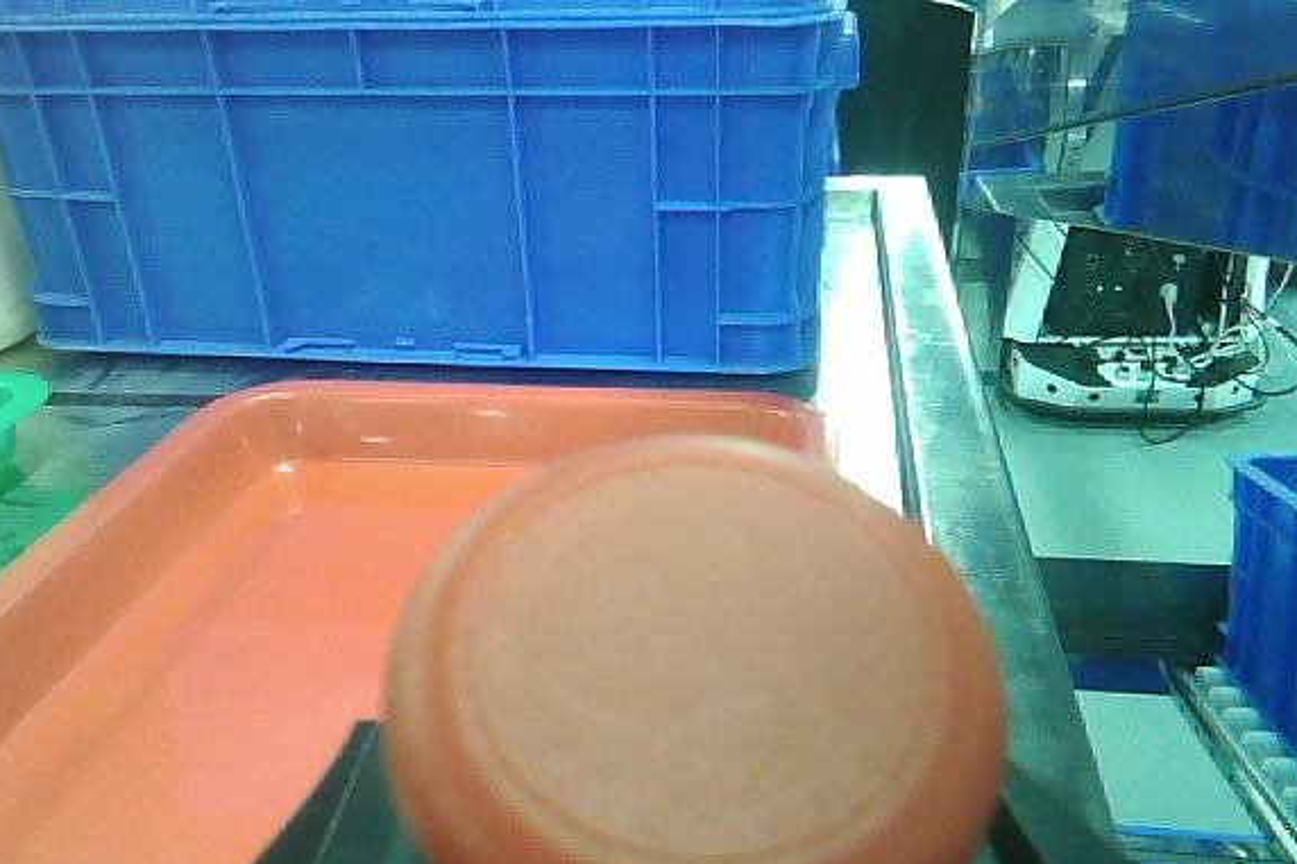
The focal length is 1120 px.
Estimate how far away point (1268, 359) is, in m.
2.349
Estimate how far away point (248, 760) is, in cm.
32.0
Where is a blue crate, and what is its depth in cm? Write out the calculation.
Position in the image: (511, 182)
Edge pixels: (12, 187), (821, 187)
Apparent span = 821 - 12 = 809 px
True span ≈ 39.8 cm
Depth = focal length * true span / apparent span = 1120 * 39.8 / 809 = 55.1 cm
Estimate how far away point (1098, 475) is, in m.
2.067
